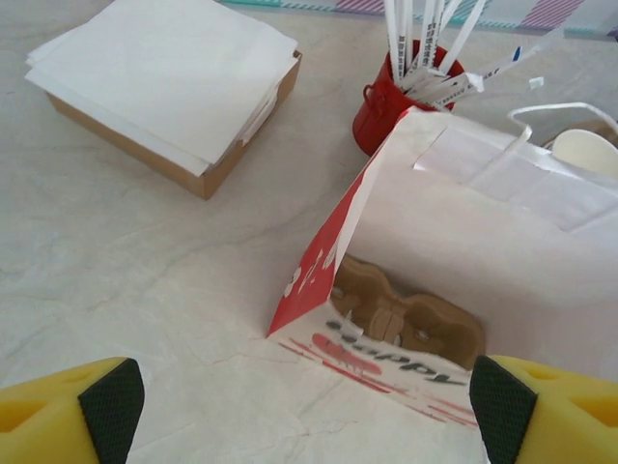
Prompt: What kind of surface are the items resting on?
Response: A pale, marble-patterned tabletop

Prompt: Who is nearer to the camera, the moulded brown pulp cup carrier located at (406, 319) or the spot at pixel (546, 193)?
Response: The spot at pixel (546, 193)

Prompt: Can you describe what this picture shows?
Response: Between two yellow gripper fingers, a white and red paper bag with a brown moulded tray inside sits on a pale tabletop, near a box topped with white sheets and a red bucket of paper-wrapped sticks.

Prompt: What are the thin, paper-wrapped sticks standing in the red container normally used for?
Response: They look like wrapped straws, which are used for sipping drinks.

